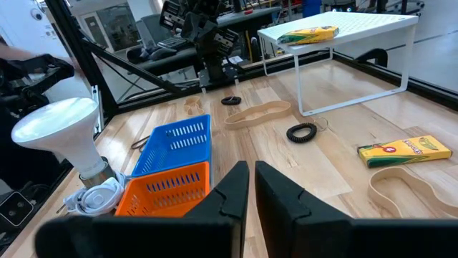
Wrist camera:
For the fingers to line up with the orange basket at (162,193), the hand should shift 105mm to the left.
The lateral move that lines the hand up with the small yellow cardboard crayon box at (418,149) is 239mm to the right.
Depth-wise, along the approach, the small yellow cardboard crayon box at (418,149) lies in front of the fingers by 181mm.
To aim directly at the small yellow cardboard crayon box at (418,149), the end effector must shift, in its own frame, down.
